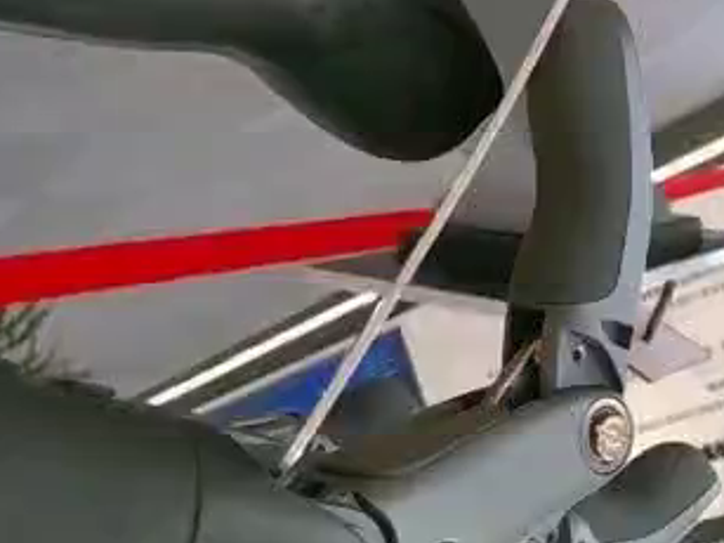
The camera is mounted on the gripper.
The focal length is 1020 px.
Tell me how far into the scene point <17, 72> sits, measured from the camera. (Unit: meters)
I'd estimate 2.501 meters.
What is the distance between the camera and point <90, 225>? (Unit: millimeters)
It's roughly 3753 millimeters from the lens.
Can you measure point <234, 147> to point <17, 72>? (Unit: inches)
Around 40.5 inches.
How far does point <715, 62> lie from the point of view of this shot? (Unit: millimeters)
It's about 4309 millimeters away.
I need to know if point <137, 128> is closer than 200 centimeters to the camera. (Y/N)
N
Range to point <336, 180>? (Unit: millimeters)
Roughly 4147 millimeters.
